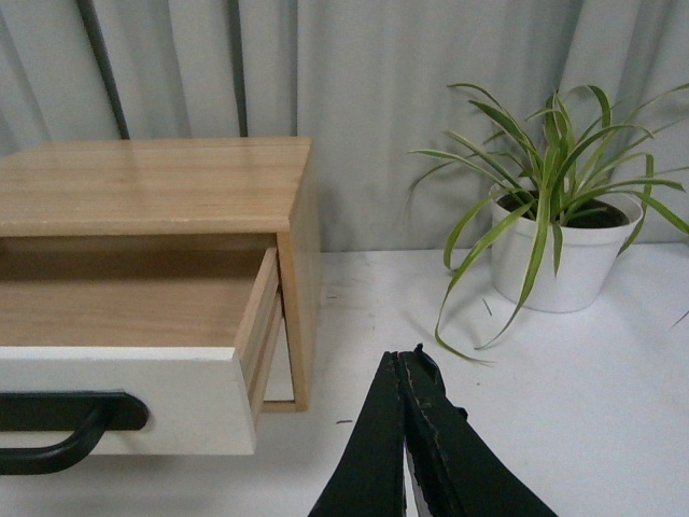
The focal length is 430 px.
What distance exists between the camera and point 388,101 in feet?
1.784

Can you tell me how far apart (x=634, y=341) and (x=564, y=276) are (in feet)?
0.356

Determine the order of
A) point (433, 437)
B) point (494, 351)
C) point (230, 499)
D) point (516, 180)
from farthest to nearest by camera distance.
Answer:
point (516, 180)
point (494, 351)
point (230, 499)
point (433, 437)

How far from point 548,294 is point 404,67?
329mm

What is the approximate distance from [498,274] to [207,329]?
1.263 feet

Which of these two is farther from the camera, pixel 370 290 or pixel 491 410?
pixel 370 290

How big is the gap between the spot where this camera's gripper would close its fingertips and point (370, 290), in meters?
0.482

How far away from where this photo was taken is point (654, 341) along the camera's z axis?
49.1 cm

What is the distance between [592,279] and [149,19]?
1.970 feet

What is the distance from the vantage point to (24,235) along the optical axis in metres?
0.315

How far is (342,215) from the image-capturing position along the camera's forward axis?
0.626m

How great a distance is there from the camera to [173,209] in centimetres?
32.7

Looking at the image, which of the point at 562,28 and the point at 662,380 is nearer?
the point at 662,380

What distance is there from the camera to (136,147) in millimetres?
500

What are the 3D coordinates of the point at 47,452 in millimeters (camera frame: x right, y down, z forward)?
(-136, 86, 194)

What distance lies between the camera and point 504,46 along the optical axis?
522 mm

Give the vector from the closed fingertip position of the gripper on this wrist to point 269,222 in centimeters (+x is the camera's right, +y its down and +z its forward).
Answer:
(-6.2, -5.2, 20.9)

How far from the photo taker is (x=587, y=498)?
345 mm

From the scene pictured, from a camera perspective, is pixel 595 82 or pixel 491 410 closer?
pixel 491 410

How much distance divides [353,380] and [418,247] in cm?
28.0

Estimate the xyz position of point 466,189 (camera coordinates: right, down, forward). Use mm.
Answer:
(172, -106, 607)

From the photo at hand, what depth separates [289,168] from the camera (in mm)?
413

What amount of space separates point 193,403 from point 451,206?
0.491m

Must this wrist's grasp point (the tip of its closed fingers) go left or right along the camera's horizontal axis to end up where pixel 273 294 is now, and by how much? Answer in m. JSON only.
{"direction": "left", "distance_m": 0.060}

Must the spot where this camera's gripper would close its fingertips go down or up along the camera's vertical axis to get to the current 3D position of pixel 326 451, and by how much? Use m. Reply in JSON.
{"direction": "down", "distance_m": 0.141}

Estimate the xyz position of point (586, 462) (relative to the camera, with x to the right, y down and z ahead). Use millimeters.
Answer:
(211, 174, 371)

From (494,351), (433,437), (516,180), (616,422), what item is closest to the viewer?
(433,437)
